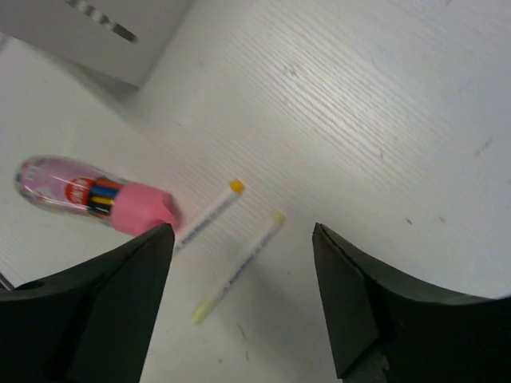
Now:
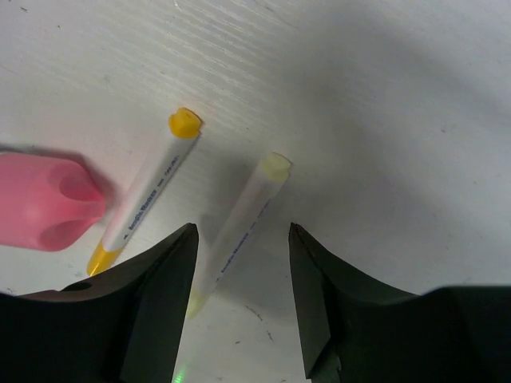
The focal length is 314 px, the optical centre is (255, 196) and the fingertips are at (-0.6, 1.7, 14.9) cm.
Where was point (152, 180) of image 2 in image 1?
[209, 213]
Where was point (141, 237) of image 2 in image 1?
[186, 252]
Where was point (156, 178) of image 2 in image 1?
[211, 211]
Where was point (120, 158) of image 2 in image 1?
[193, 200]
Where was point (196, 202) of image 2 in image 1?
[228, 235]
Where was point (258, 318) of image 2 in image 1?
[242, 336]
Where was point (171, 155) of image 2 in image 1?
[224, 200]
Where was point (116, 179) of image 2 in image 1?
[185, 211]
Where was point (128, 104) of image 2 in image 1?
[209, 172]
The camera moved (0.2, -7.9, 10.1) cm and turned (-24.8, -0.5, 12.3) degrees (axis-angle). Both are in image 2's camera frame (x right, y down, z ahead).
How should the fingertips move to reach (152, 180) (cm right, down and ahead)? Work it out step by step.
In image 1: (209, 213)
Lens distortion: small
Corrected for the turn = (209, 213) rotated by (24.8, 0.5, -12.3) degrees = (198, 83)
Disparity in y = 83 − 180 = -97 px
Pixels from centre = 83 − 196 = -113 px
Depth = (focal length × move down − pixels from centre × move ahead) / disparity = (314 × (-7.9) − (-113) × 10.1) / (-97) = (-2480.6 − (-1141.3)) / (-97) = -1339.3 / (-97) = 13.8 cm
Right of the camera = (x − centre x) × depth / focal length = (152 − 255) × 13.8 / 314 = -4.5 cm
Down from the camera = (y − centre y) × depth / focal length = (180 − 196) × 13.8 / 314 = -0.7 cm
From the fingertips = (right, down, depth) − fingertips = (-4.5, -0.7, 13.8) − (-0.6, 1.7, 14.9) = (-3.9, -2.4, -1.1) cm
Between the fingers? no
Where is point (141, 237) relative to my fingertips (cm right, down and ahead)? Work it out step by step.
In image 1: (186, 252)
Lens distortion: small
Corrected for the turn = (186, 252) rotated by (24.8, 0.5, -12.3) degrees = (187, 128)
Disparity in y = 128 − 237 = -109 px
Pixels from centre = 128 − 196 = -68 px
Depth = (focal length × move down − pixels from centre × move ahead) / disparity = (314 × (-7.9) − (-68) × 10.1) / (-109) = (-2480.6 − (-686.8)) / (-109) = -1793.8 / (-109) = 16.5 cm
Right of the camera = (x − centre x) × depth / focal length = (141 − 255) × 16.5 / 314 = -6.0 cm
Down from the camera = (y − centre y) × depth / focal length = (237 − 196) × 16.5 / 314 = 2.2 cm
From the fingertips = (right, down, depth) − fingertips = (-6.0, 2.2, 16.5) − (-0.6, 1.7, 14.9) = (-5.4, 0.5, 1.6) cm
Between the fingers? no
